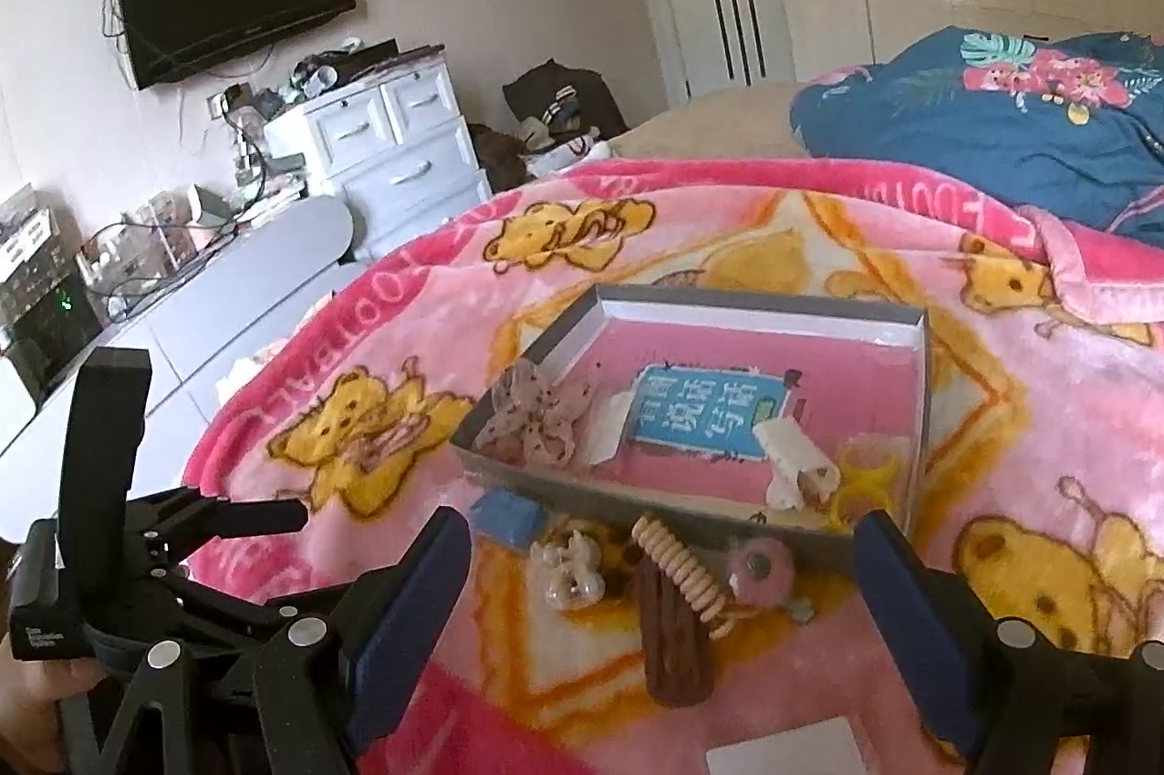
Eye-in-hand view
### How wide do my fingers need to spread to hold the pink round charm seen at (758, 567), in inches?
Looks like 1.4 inches.

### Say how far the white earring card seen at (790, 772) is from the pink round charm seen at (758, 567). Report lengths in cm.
Straight line: 10.5 centimeters.

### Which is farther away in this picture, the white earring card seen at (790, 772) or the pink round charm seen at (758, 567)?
I'd go with the pink round charm.

